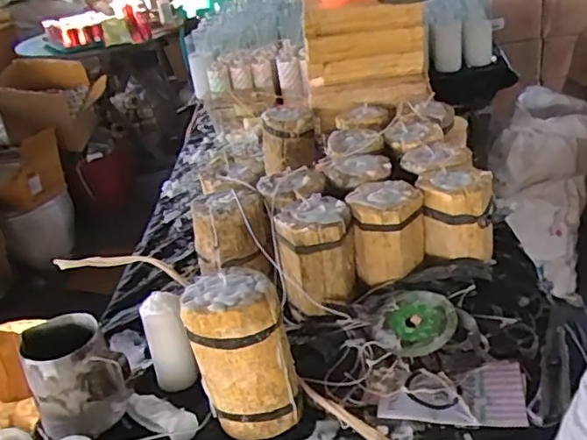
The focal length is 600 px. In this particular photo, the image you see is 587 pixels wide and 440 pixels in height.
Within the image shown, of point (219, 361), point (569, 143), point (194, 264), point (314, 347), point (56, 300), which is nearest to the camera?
point (219, 361)

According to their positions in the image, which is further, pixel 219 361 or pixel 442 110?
pixel 442 110

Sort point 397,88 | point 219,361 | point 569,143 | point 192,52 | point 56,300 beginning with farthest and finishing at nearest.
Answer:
point 56,300 → point 569,143 → point 192,52 → point 397,88 → point 219,361

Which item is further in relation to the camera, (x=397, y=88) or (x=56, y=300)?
(x=56, y=300)

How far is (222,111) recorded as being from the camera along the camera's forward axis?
1.33 metres

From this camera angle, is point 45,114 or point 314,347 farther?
point 45,114

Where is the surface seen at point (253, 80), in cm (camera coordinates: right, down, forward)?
(-9.2, -32.2, 137.7)

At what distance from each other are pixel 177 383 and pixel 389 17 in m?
0.68

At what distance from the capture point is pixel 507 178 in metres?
1.69

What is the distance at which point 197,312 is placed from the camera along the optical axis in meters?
0.55

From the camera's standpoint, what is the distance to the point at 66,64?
2.42 m

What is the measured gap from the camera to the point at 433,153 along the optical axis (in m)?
0.82

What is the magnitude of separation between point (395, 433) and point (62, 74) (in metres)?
2.19

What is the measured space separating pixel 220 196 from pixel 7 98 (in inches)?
68.76

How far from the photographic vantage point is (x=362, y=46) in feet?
3.35

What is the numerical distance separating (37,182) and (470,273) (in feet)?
6.22

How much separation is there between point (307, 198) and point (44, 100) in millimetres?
1810

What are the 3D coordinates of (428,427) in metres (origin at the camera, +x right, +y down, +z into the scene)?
(0.135, 0.207, 0.595)

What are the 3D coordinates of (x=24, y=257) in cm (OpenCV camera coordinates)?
(-99.6, 13.8, 220.7)

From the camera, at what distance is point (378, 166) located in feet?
2.62

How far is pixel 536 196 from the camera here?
169.6cm

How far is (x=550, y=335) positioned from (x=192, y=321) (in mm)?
400

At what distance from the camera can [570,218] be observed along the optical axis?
1762 millimetres
